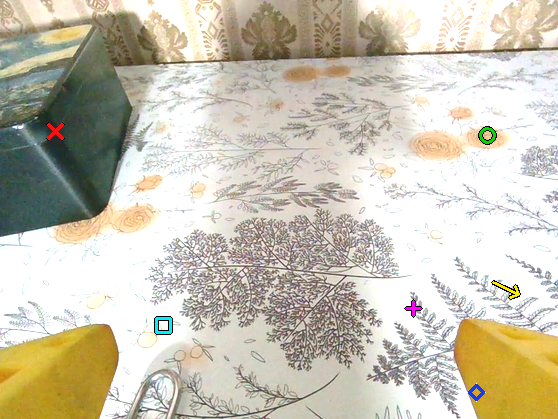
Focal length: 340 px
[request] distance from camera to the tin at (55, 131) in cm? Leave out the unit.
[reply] 21.4
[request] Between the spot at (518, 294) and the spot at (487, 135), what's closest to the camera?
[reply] spot at (518, 294)
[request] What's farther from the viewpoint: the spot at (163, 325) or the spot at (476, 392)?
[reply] spot at (163, 325)
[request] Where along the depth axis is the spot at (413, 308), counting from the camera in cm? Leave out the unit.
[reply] 18.4
